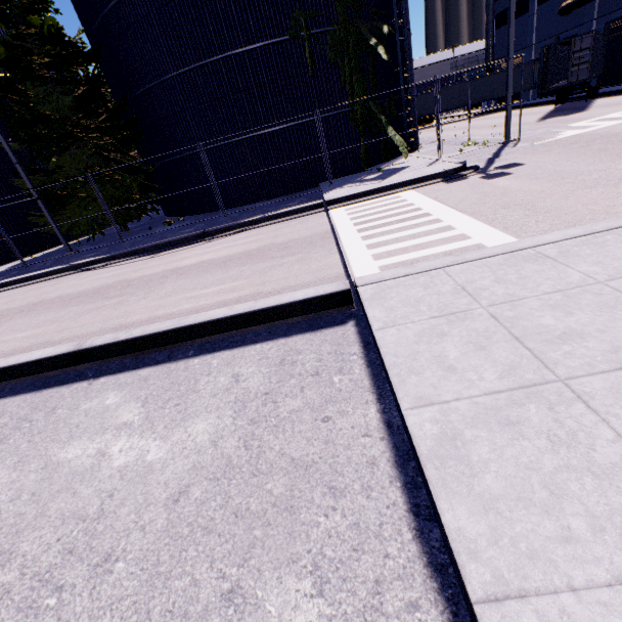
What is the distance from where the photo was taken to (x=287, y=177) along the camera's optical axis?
52.5ft

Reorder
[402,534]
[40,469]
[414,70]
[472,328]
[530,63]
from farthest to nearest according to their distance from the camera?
[414,70] > [530,63] > [40,469] > [472,328] > [402,534]

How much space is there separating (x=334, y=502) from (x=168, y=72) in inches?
717

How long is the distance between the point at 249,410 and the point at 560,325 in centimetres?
331

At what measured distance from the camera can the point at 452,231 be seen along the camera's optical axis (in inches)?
265

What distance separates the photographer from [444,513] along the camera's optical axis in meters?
1.95

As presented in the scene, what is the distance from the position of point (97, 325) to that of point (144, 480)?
4796 millimetres

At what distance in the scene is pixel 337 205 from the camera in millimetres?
11546

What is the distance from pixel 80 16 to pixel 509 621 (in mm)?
25208

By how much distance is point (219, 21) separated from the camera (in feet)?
43.3

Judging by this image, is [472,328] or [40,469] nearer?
[472,328]

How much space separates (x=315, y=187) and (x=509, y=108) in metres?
8.90

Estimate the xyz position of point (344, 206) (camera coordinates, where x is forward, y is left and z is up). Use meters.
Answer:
(11.39, -1.15, 3.66)

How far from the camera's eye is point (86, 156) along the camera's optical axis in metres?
16.4

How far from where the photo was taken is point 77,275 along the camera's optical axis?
11.9 meters

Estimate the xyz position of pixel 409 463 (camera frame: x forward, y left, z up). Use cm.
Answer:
(276, -83, -128)

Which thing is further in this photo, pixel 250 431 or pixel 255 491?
pixel 250 431

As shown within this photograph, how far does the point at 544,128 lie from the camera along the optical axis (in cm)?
1550

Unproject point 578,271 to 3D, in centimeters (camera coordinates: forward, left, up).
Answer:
(386, -314, 46)

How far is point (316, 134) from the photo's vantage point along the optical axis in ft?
50.5

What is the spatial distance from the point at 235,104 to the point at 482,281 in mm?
14754

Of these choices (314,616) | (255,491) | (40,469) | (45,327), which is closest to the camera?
(314,616)

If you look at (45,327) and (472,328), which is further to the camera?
(45,327)
